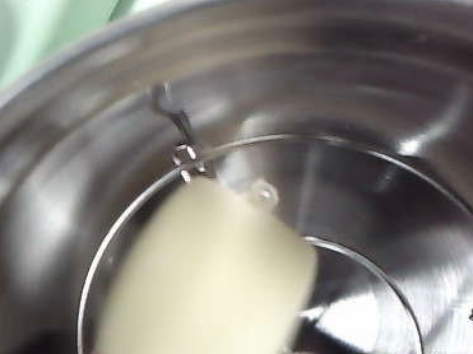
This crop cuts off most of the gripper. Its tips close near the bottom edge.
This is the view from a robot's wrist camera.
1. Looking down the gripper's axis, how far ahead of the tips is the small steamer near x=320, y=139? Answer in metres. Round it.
Estimated 0.02 metres.
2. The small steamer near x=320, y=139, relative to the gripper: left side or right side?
From what I can see, right.
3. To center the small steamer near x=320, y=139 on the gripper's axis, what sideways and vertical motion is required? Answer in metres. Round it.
The gripper should go 0.03 metres to the right and 0.04 metres up.
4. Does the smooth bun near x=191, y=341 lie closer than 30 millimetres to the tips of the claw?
Yes
